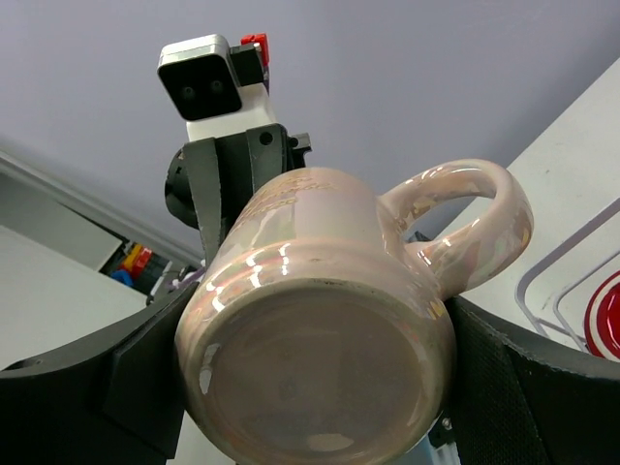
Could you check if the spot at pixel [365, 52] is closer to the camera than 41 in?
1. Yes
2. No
1. Yes
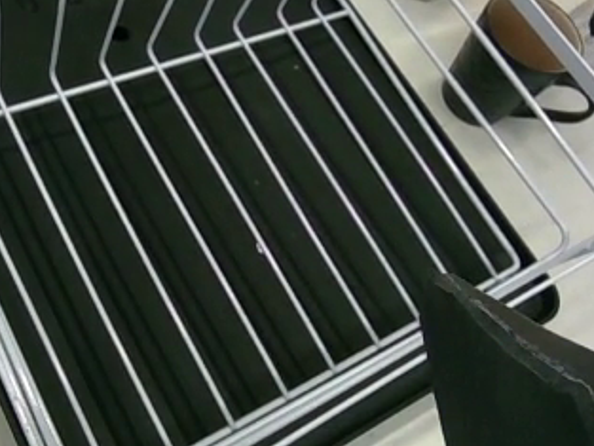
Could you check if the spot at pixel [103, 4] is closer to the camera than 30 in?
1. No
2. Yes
2. Yes
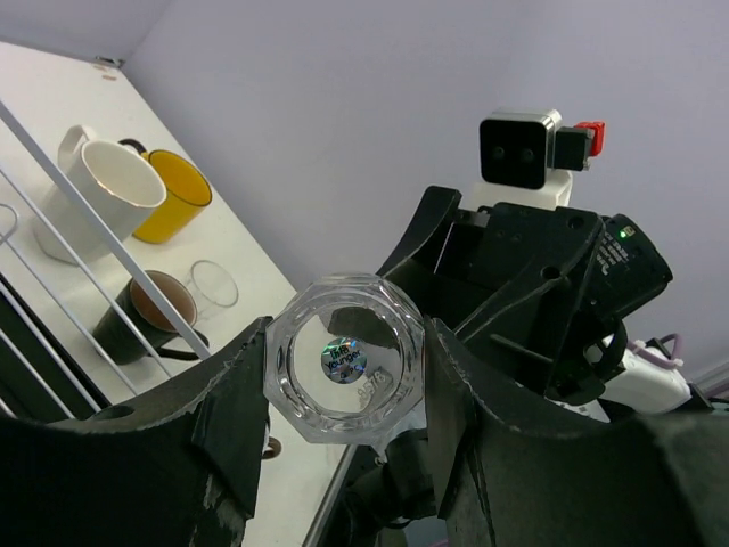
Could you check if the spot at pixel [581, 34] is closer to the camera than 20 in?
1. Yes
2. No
2. No
